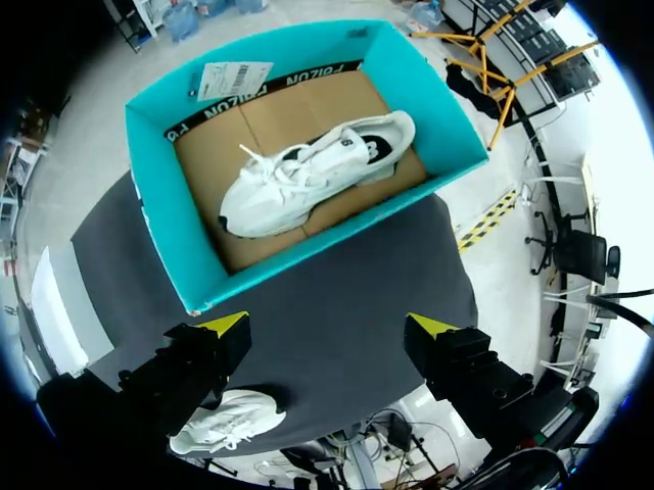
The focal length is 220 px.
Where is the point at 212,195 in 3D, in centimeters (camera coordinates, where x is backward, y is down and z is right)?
(-30.4, -7.2, -18.6)

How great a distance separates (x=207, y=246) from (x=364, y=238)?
0.245 m

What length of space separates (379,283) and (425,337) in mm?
282

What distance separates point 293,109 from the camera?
12.87 inches

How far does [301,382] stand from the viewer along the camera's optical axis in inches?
13.31

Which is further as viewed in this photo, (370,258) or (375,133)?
(370,258)

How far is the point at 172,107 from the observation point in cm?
21.1

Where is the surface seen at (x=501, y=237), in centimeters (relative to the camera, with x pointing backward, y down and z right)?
(-136.4, -2.7, 141.7)

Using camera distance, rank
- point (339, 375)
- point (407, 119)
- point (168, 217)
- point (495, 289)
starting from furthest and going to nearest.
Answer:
1. point (495, 289)
2. point (339, 375)
3. point (407, 119)
4. point (168, 217)

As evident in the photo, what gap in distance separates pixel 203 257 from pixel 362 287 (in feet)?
0.816

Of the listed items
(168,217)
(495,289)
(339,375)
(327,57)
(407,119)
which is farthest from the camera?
(495,289)

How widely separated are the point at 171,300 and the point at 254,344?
17.1cm

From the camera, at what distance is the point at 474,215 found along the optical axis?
1310mm

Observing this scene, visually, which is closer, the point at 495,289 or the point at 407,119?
the point at 407,119

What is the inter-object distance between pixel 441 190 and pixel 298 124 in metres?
1.227

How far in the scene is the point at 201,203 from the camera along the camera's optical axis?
30.1 cm

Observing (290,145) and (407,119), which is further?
(290,145)

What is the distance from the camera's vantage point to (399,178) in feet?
1.154

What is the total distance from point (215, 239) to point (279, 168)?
0.160 m

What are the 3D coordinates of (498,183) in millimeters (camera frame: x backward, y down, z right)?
(-1362, -484, 1424)

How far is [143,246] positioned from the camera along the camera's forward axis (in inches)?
11.29

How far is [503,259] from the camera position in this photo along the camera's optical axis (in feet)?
4.507

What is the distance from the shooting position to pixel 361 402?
0.359 metres
